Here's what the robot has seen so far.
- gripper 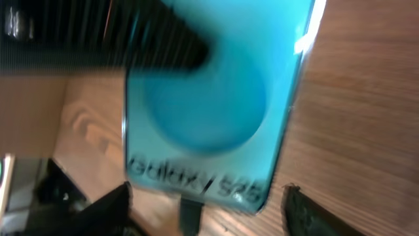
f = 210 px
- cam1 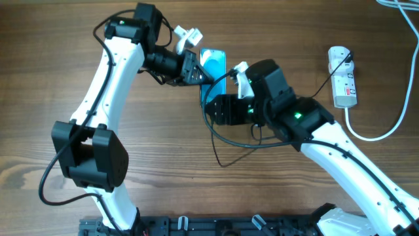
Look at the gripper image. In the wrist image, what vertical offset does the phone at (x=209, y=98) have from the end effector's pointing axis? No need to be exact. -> That's 4 cm up, gripper frame.
